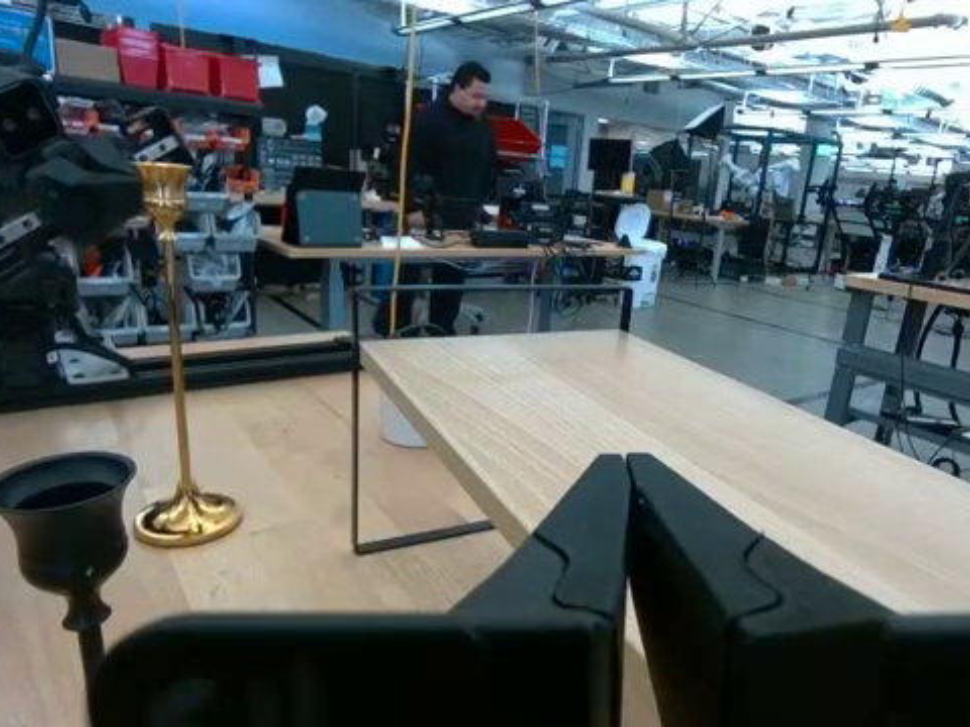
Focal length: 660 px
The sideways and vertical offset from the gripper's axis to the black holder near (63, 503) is 145 millimetres left and 41 millimetres down.
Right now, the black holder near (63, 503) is 161 millimetres from the gripper tips.
